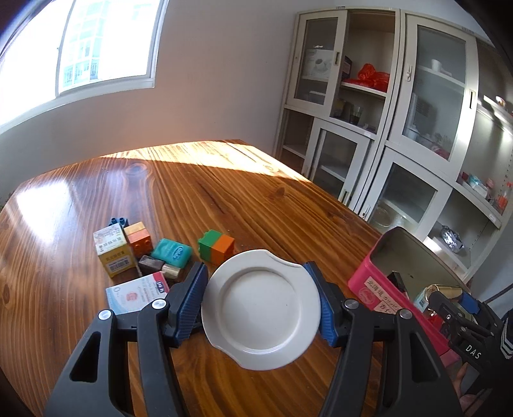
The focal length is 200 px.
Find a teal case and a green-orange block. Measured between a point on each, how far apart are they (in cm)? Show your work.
Teal case: at (175, 254), depth ≈ 24.3 cm
Green-orange block: at (216, 246), depth ≈ 24.8 cm
Offset in the image plane ≈ 5.7 cm
Depth offset = 24.8 - 24.3 = 0.5 cm
Straight-line distance = sqrt(offset in the image plane^2 + depth offset^2) = sqrt(5.7^2 + 0.5^2) = 5.7 cm
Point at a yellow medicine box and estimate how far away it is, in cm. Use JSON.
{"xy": [113, 248], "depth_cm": 19.4}
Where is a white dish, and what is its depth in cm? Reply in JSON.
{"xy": [260, 306], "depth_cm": 9.1}
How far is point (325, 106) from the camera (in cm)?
107.0
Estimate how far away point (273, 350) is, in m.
0.077
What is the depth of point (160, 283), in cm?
19.3
